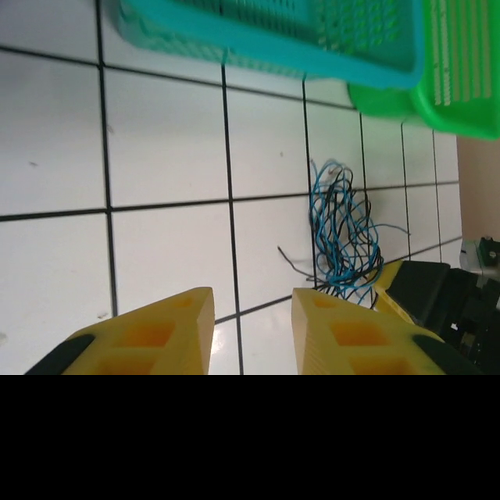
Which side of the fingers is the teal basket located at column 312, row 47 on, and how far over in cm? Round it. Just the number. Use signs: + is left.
-4
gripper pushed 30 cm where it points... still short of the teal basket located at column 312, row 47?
no
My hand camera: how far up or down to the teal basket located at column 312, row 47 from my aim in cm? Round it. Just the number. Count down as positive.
-7
